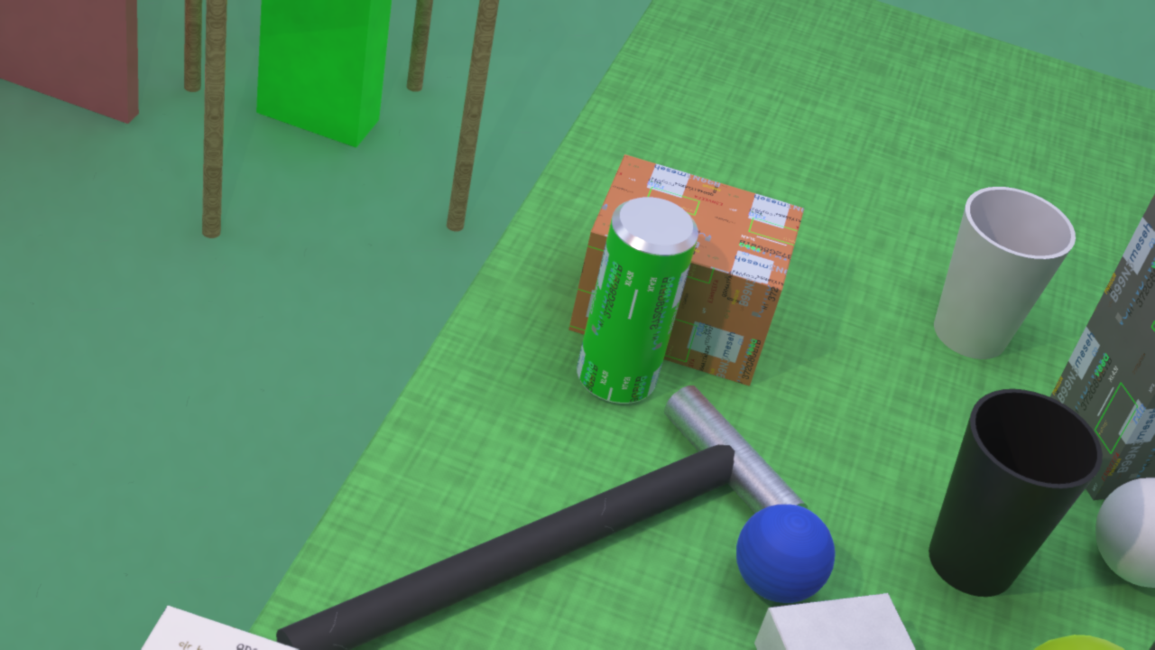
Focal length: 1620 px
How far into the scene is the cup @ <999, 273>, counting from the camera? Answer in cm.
107.9
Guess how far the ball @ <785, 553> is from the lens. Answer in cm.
90.9
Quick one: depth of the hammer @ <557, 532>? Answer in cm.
92.5
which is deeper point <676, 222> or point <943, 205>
point <943, 205>
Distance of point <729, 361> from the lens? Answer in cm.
106.9
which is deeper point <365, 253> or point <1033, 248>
point <365, 253>
